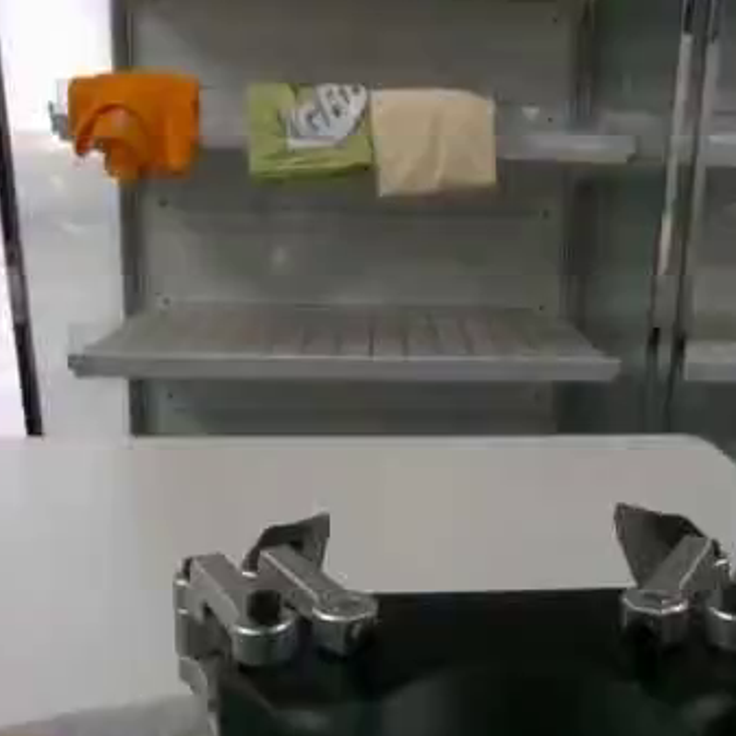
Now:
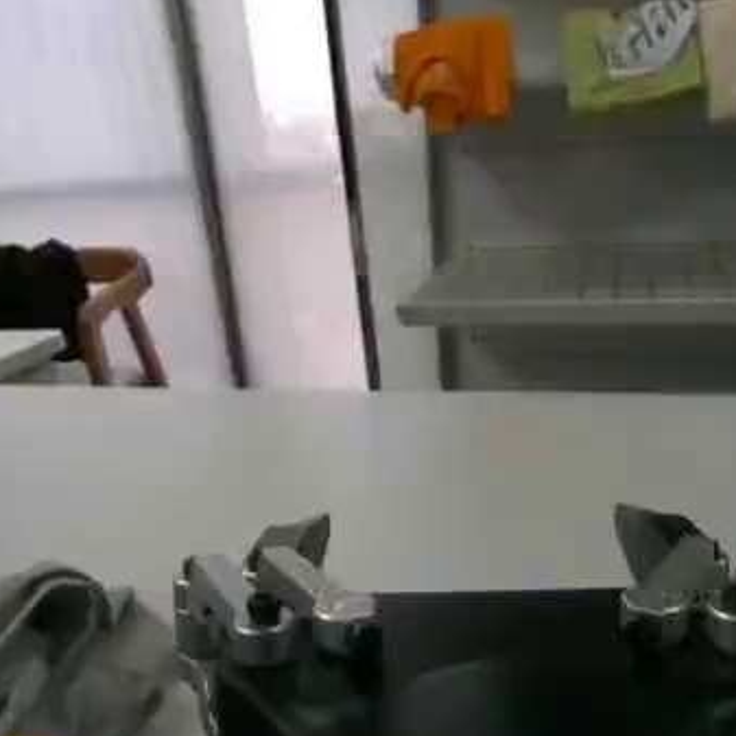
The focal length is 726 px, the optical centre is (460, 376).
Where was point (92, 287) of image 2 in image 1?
out of view
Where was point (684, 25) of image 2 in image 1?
[356, 108]
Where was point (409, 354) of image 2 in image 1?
[91, 409]
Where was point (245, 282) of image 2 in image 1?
out of view
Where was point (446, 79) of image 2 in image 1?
[125, 128]
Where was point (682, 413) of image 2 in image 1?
[300, 455]
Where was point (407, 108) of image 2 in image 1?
[82, 151]
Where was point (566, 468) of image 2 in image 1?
[168, 506]
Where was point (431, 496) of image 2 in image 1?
[13, 539]
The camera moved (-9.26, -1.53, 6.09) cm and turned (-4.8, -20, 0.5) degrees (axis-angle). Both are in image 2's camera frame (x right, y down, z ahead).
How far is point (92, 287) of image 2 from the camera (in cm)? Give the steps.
Same point in image 1: out of view, so can't triangulate
Depth: about 200.3 cm
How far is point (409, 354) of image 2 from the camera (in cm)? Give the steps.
Same point in image 1: (91, 409)
Lens distortion: small
Corrected for the turn = (91, 409) rotated by (4.8, 20, -0.5) degrees = (372, 349)
Disparity in x = 372 - 409 = -37 px
Pixels from centre = 372 - 460 = -88 px
Depth = (focal length * move right - pixels from centre * move ahead) / disparity = (726 * (-9.26) - (-88) * 6.09) / (-37) = (-6722.76 - (-535.92)) / (-37) = -6186.84 / (-37) = 167.2 cm
